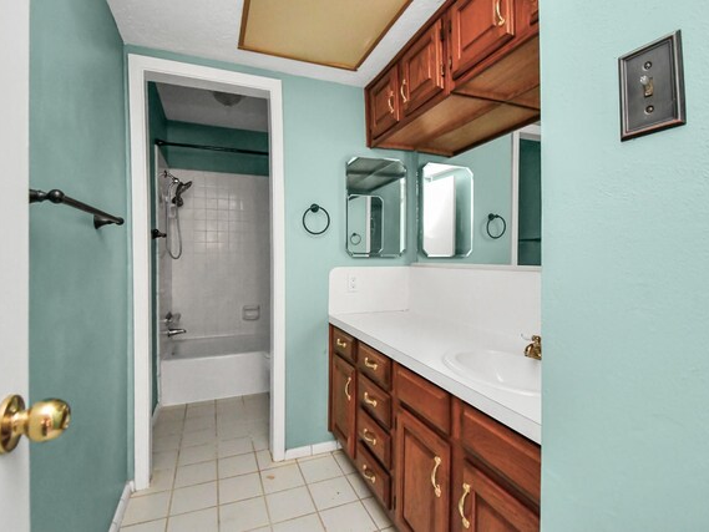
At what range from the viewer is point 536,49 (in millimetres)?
1156

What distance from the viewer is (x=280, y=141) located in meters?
2.01

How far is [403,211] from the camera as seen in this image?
230cm

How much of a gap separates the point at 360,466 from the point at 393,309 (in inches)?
35.6

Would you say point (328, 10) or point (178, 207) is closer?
point (328, 10)

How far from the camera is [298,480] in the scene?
1894mm

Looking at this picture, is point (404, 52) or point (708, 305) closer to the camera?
point (708, 305)

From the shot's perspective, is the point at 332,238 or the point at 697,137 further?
the point at 332,238

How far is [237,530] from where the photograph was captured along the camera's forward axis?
154 centimetres

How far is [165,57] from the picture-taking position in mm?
1836

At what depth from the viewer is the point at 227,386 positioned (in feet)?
9.70

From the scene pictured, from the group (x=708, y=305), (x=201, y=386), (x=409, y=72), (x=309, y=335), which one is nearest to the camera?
(x=708, y=305)

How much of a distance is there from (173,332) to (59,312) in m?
2.18

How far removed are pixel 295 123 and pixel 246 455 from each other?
76.9 inches

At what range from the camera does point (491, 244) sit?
1.69 meters

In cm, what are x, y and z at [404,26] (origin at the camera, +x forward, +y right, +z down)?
(162, 23, -108)

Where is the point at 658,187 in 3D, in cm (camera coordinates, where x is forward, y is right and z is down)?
(46, 39, -10)

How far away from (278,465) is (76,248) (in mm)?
1539

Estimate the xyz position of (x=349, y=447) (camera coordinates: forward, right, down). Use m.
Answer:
(1.85, -0.02, 0.94)

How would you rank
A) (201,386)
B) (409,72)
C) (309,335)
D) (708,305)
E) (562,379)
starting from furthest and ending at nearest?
(201,386), (309,335), (409,72), (562,379), (708,305)

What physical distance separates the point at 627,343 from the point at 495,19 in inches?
46.1

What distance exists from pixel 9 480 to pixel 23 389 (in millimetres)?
109

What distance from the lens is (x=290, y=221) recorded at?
2052mm
